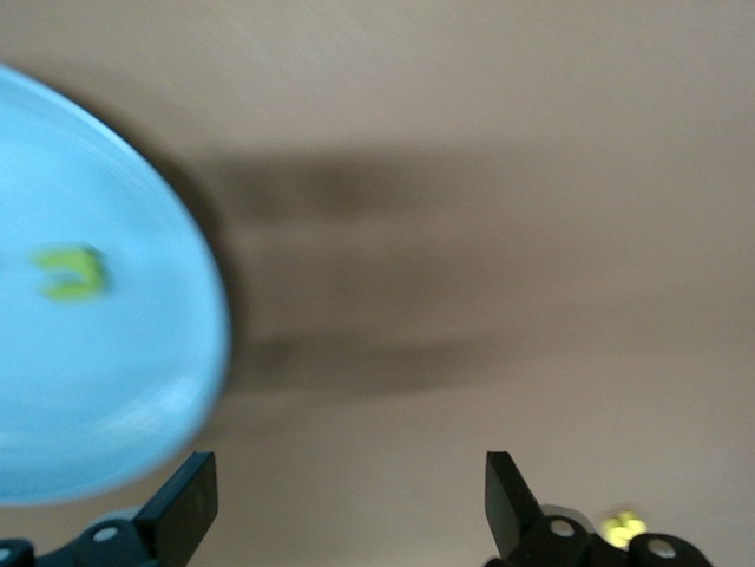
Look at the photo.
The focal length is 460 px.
to get to the blue plate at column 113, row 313, which way does the gripper go and how far on each axis
I need it in centimeters. Roughly is fine. Positive means right and down and forward.
Answer:
(-11, -5, +5)
